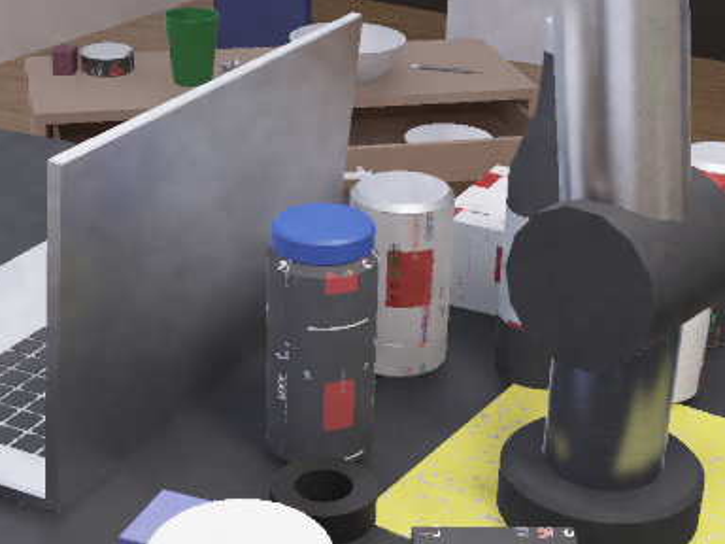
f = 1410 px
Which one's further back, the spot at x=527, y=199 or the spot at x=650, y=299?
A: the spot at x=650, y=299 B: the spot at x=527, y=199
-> B
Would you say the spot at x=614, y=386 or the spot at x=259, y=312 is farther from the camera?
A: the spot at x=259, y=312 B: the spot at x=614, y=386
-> A
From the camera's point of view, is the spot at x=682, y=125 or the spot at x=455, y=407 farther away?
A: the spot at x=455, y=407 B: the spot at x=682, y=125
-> A
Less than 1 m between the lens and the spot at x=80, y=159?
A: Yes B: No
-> A
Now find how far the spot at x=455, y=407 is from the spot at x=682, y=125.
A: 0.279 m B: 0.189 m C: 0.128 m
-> A
